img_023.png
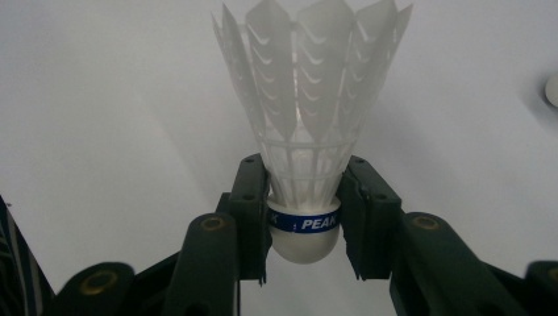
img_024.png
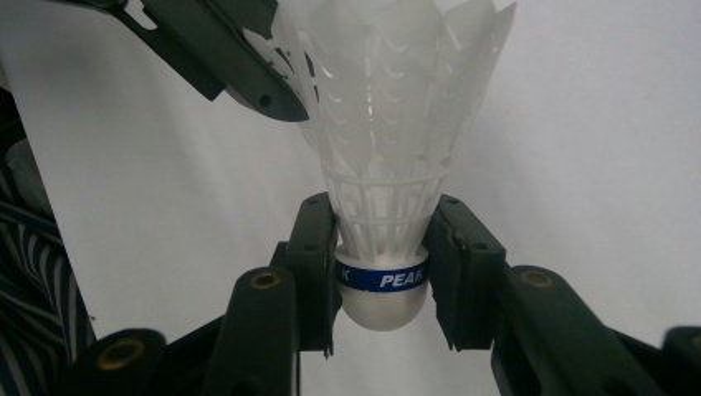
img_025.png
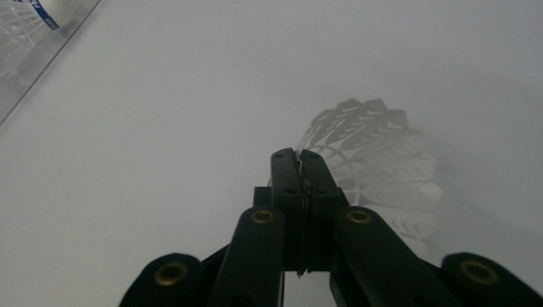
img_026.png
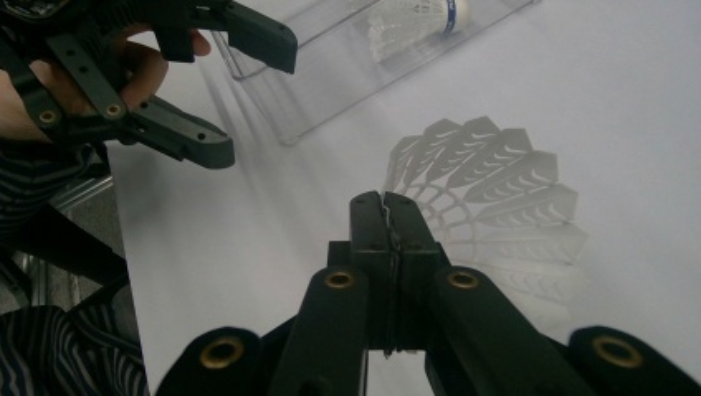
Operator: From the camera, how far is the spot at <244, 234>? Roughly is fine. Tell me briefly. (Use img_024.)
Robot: 176 mm.
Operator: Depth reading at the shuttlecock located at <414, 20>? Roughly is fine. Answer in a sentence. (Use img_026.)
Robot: Its depth is about 286 mm.
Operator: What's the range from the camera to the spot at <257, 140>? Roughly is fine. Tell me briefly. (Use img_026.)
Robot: Roughly 305 mm from the viewpoint.
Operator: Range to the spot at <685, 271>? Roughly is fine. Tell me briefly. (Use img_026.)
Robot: Somewhere near 192 mm.
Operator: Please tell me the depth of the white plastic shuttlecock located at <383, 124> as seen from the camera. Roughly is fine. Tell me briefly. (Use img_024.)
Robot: Somewhere near 79 mm.
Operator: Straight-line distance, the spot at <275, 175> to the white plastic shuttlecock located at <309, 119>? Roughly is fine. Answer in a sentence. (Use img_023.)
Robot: They're about 20 mm apart.
